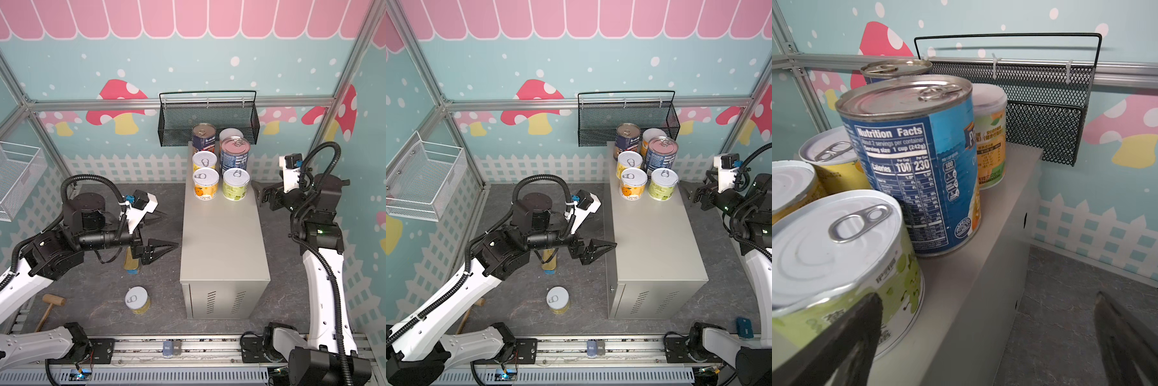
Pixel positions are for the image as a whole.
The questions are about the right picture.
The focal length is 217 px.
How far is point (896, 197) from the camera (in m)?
0.139
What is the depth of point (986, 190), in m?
0.238
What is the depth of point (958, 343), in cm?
15.6
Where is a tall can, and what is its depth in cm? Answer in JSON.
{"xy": [914, 167], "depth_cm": 12.6}
